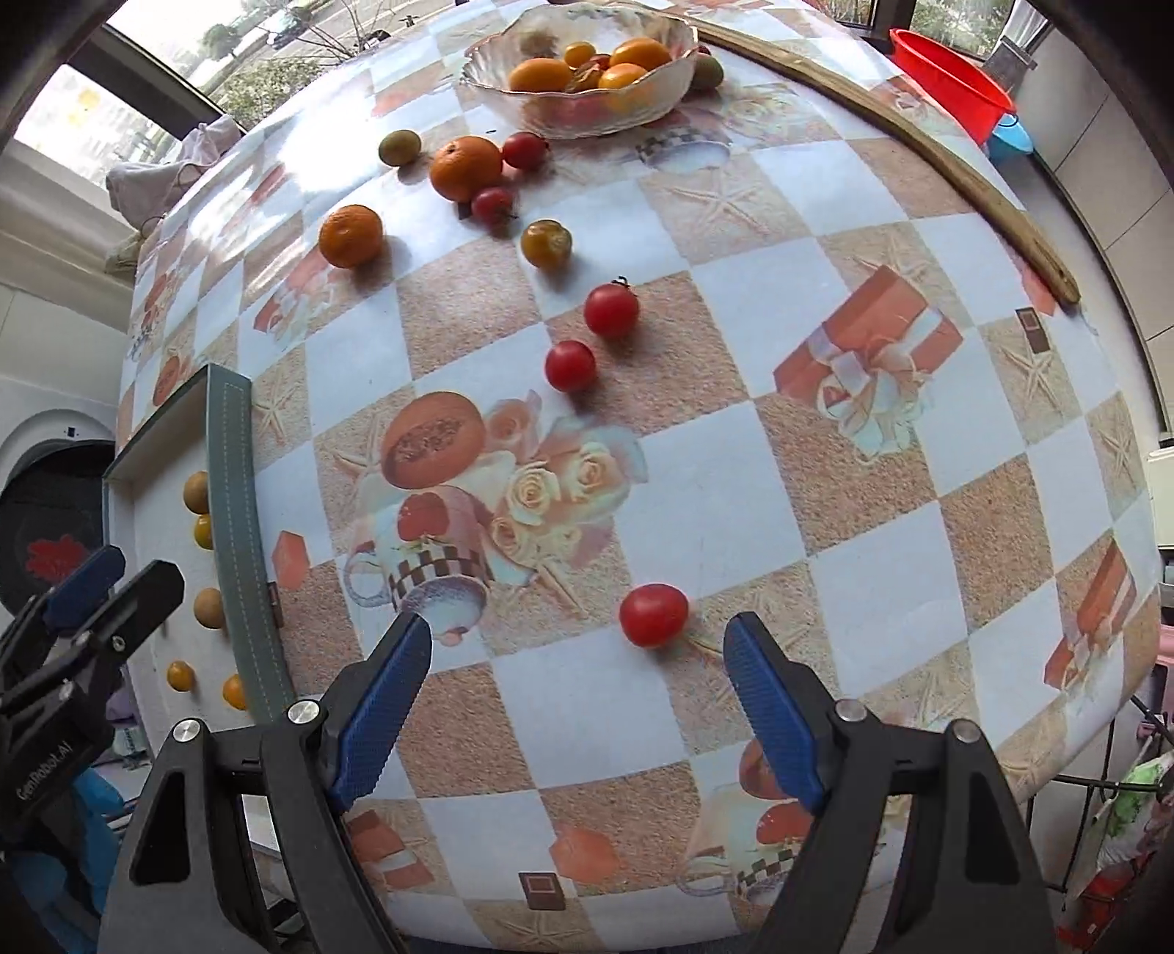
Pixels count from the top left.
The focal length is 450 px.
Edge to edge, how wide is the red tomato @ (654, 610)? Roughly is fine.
Roughly 2 cm.
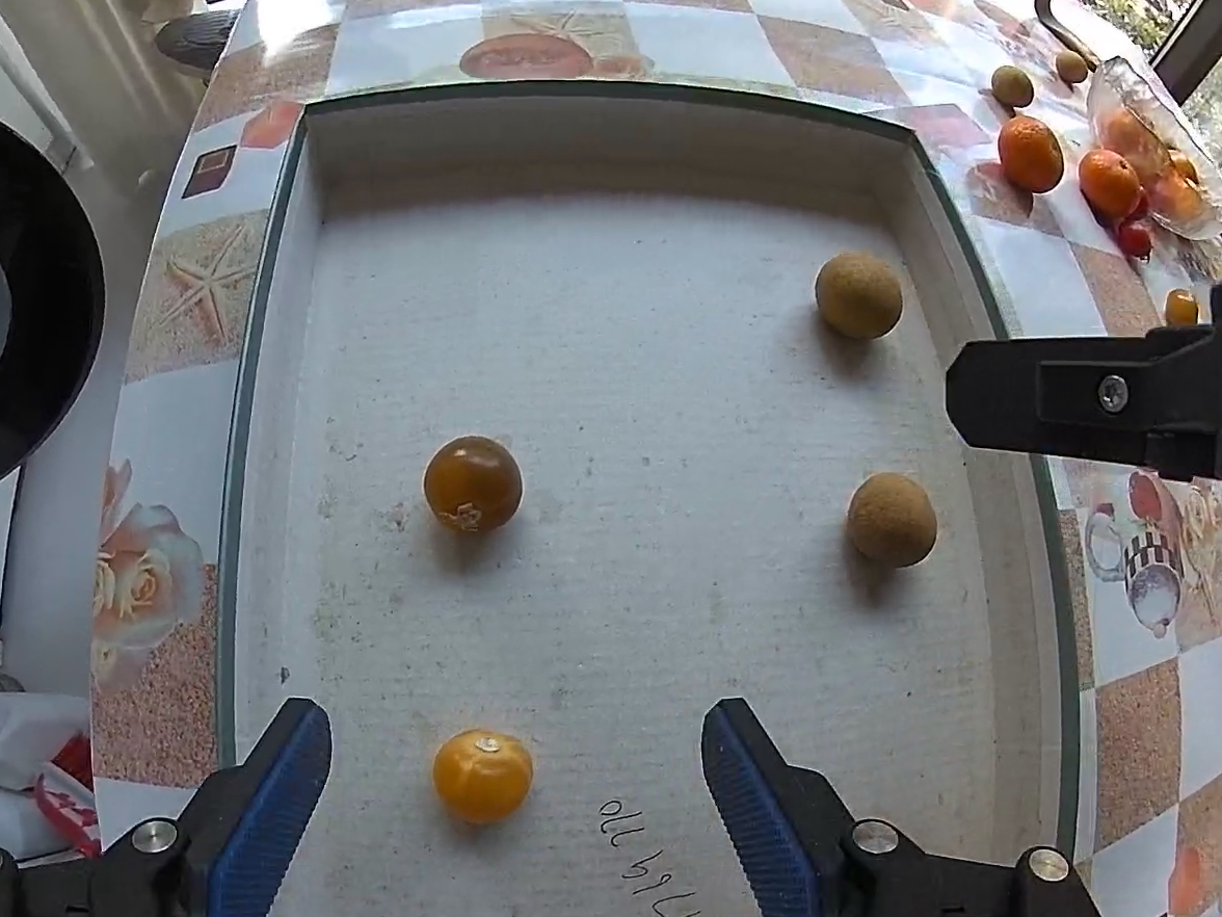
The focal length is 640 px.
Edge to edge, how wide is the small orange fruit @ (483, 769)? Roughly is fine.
Roughly 2 cm.
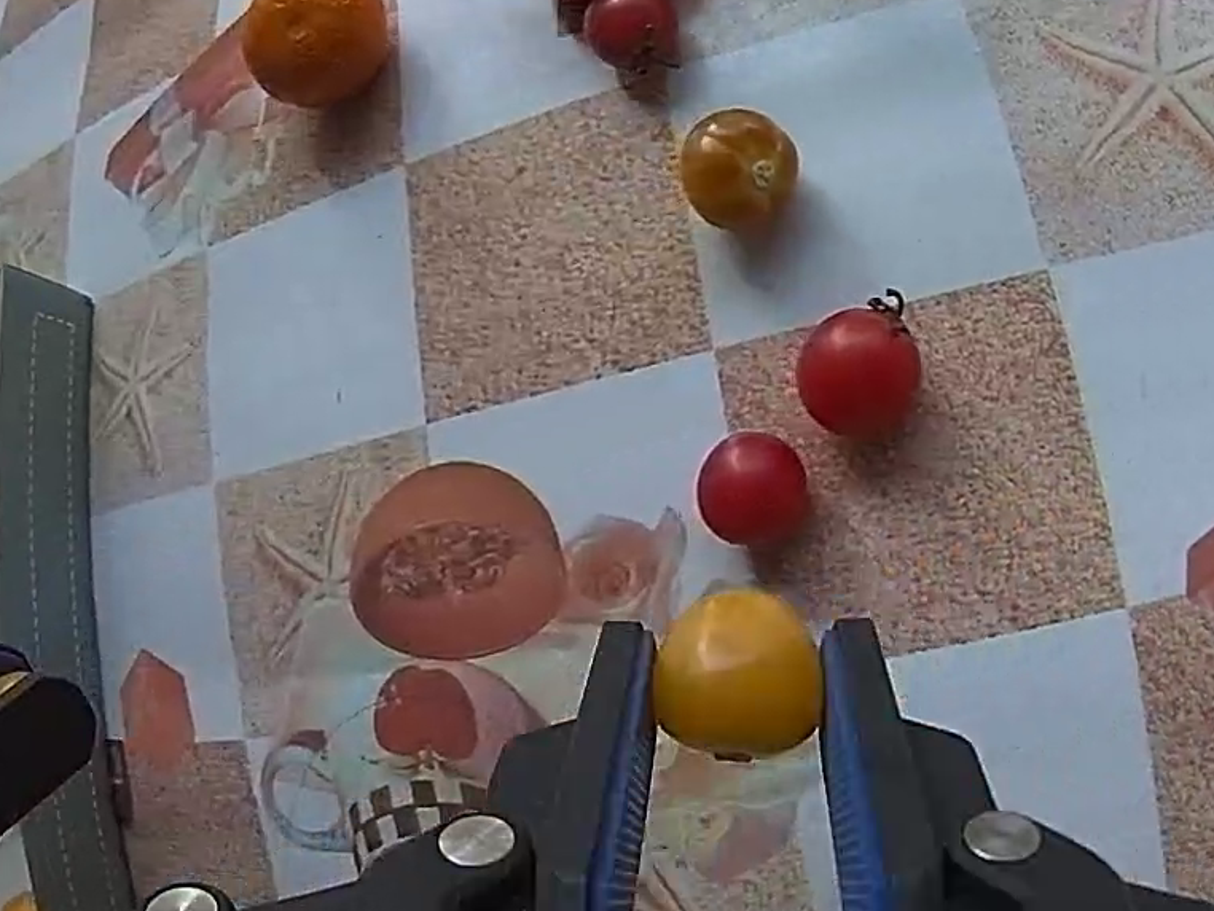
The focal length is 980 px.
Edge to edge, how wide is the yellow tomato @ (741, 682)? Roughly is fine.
Roughly 2 cm.
